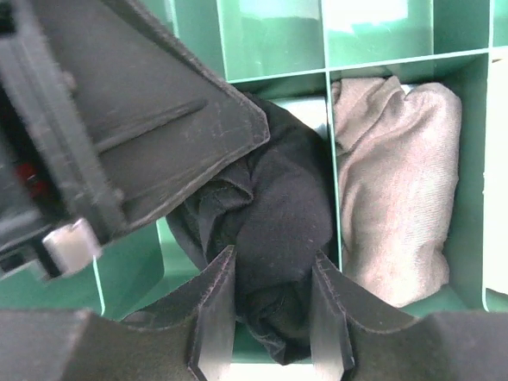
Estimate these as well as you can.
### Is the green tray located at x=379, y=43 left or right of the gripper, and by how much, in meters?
right: 0.058

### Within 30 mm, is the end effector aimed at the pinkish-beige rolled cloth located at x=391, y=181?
no

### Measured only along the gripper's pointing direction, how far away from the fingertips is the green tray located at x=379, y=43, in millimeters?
108

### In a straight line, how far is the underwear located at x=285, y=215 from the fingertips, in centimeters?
2.3

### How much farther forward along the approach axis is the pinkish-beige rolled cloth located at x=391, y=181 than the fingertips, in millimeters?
26

